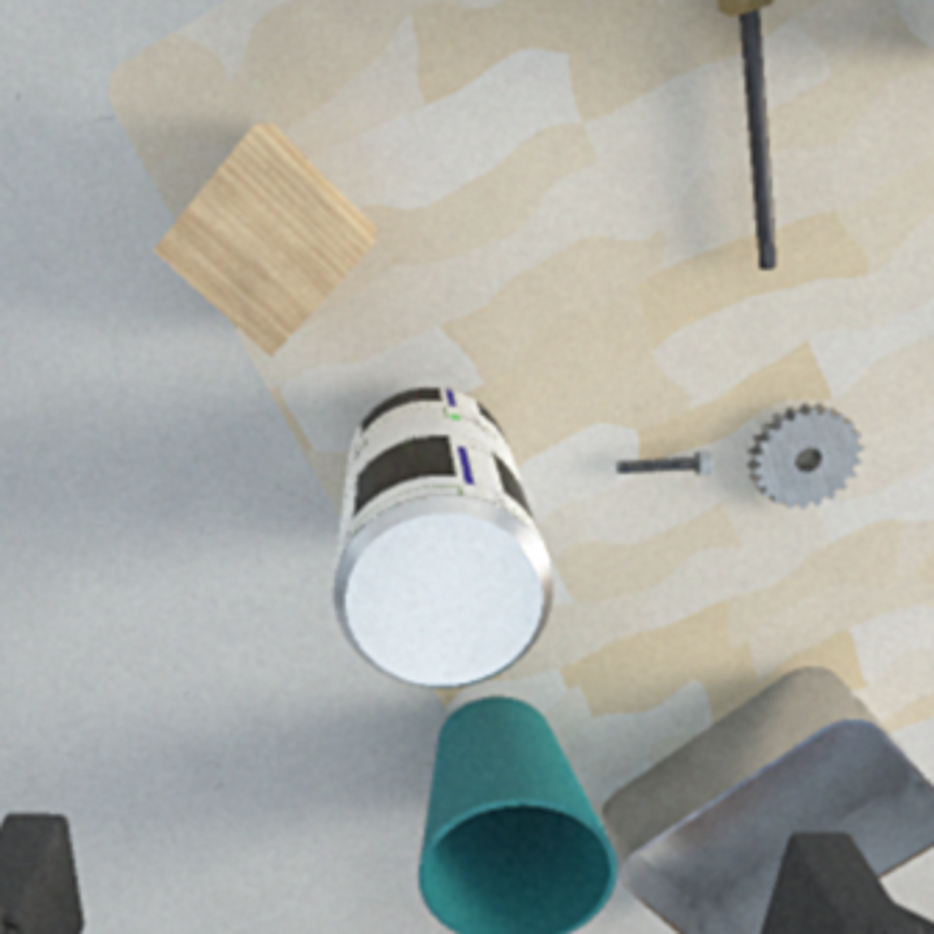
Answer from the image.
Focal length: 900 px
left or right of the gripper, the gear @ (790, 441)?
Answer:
Right.
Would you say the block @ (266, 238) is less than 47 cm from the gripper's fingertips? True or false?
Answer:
True.
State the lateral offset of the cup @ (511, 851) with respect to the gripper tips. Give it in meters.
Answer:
Right 0.054 m.
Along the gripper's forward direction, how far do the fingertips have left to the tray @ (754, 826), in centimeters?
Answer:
About 24.4 cm.
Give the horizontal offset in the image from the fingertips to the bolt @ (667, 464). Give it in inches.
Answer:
Right 4.4 in.
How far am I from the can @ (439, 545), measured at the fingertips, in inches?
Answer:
About 5.1 in.
